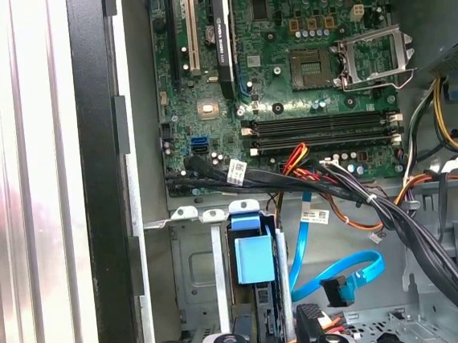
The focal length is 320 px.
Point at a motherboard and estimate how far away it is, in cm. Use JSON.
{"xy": [249, 70], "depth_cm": 32.7}
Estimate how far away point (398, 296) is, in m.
0.34
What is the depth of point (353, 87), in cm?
32.7
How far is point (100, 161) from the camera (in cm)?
16.4
